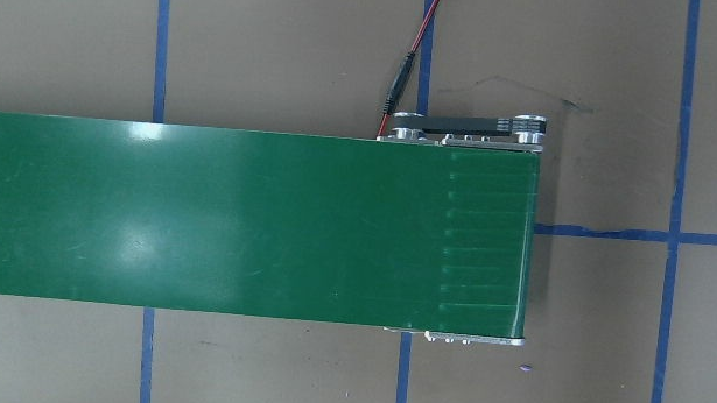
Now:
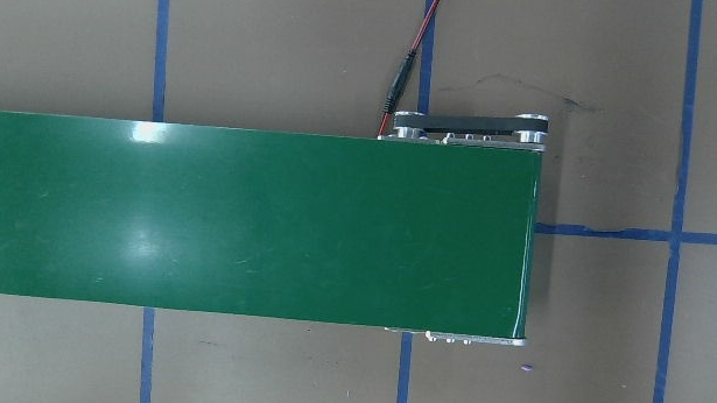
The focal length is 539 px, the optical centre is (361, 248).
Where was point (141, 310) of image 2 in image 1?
[141, 310]
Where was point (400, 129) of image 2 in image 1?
[399, 130]
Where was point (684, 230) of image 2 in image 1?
[683, 230]
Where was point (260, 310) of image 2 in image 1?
[260, 310]
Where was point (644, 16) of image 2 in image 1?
[641, 18]
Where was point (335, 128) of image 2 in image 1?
[334, 129]
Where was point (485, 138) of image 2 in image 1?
[484, 138]
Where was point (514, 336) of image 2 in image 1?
[513, 336]
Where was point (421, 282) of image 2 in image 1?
[420, 282]
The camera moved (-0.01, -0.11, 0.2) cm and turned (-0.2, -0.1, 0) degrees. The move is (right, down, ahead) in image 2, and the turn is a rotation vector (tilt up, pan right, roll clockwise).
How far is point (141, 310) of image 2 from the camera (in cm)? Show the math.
Match in image 1: (141, 310)
Lens distortion: small
With the camera's turn undone = (141, 310) rotated by (0.2, 0.1, 0) degrees = (142, 308)
Disparity in y = 308 - 310 = -2 px, too small to triangulate
Depth by eye: about 51.2 cm
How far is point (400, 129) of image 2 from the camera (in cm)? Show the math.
Match in image 1: (399, 130)
Lens distortion: small
With the camera's turn undone = (399, 130) rotated by (0.2, 0.1, 0) degrees = (400, 128)
Disparity in y = 128 - 129 = -1 px, too small to triangulate
Depth by eye: about 45.3 cm
